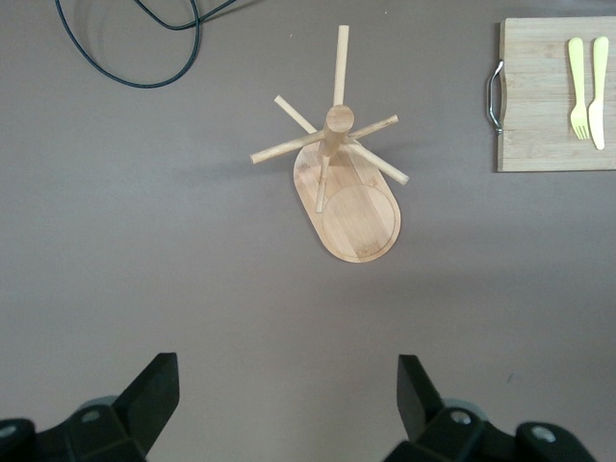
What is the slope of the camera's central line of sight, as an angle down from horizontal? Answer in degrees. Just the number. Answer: 86
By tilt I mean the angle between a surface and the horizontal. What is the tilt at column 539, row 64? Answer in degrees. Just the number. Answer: 1
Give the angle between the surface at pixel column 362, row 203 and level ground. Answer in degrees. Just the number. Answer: 1
